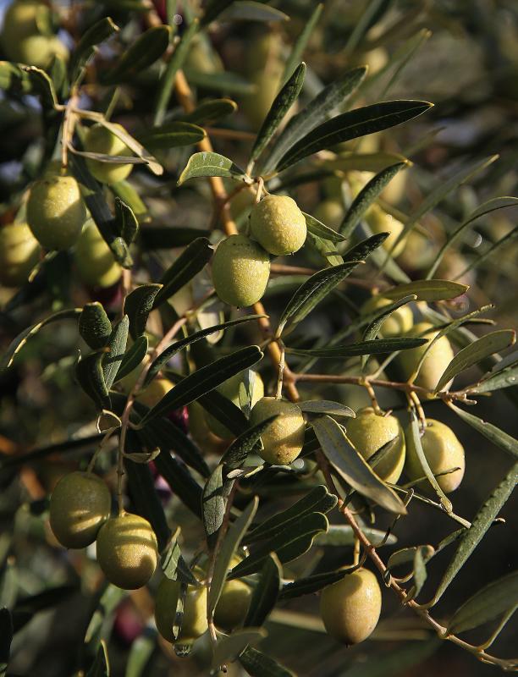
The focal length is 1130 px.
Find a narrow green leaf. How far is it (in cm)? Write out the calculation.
Location: (354, 128)
Endpoints: (279, 162), (427, 102)
Span in the image = √((427 - 279)² + (162 - 102)²) = 160 px
True span ≈ 4.8 cm
Depth = focal length × true span / span in the image = 1130 × 4.8 / 160 = 33.9 cm
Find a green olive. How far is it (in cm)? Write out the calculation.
Location: (376, 438)
Endpoints: (359, 411), (400, 475)
Span in the image = √((400 - 359)² + (475 - 411)²) = 76 px
True span ≈ 2.2 cm
Depth = focal length × true span / span in the image = 1130 × 2.2 / 76 = 32.7 cm
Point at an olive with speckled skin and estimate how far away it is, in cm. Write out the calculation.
Location: (79, 509)
Endpoints: (68, 547), (88, 472)
Span in the image = √((88 - 68)² + (547 - 472)²) = 78 px
True span ≈ 2.2 cm
Depth = focal length × true span / span in the image = 1130 × 2.2 / 78 = 31.9 cm
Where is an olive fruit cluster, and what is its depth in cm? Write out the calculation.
Location: (106, 530)
Endpoints: (57, 484), (151, 576)
Span in the image = √((151 - 57)² + (576 - 484)²) = 132 px
True span ≈ 3.8 cm
Depth = focal length × true span / span in the image = 1130 × 3.8 / 132 = 32.5 cm
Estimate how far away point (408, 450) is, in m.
0.337
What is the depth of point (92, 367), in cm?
32.3
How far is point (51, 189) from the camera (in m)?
0.343
